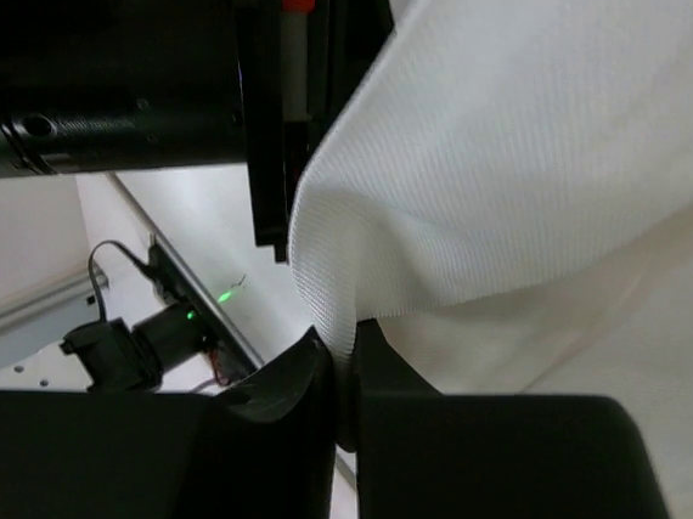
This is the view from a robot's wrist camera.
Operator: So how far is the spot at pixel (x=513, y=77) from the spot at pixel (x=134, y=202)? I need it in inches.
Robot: 20.6
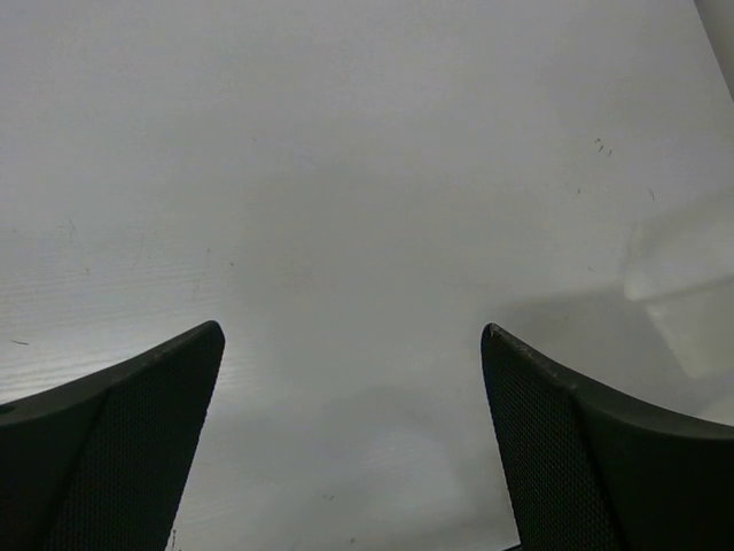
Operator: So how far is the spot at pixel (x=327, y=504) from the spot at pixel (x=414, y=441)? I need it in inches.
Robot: 3.6
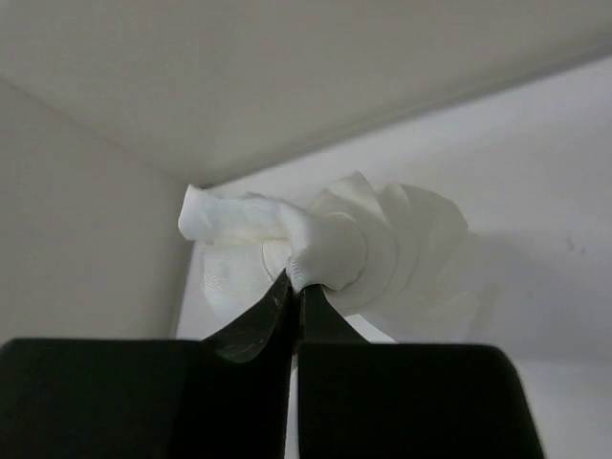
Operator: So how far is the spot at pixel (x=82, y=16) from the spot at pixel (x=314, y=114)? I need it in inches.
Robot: 16.5
